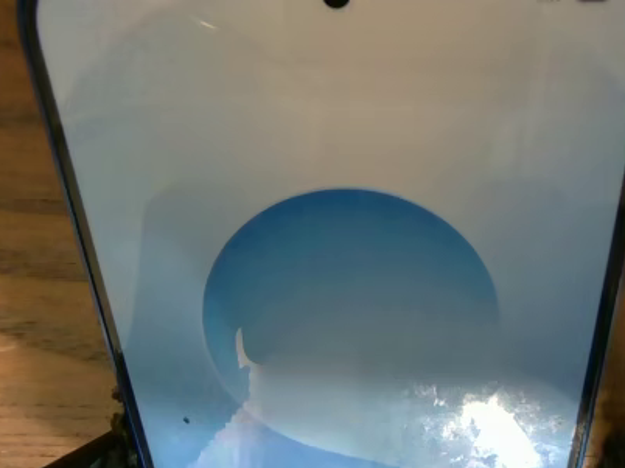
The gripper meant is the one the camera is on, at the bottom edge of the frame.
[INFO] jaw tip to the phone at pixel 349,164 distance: 2.3 in
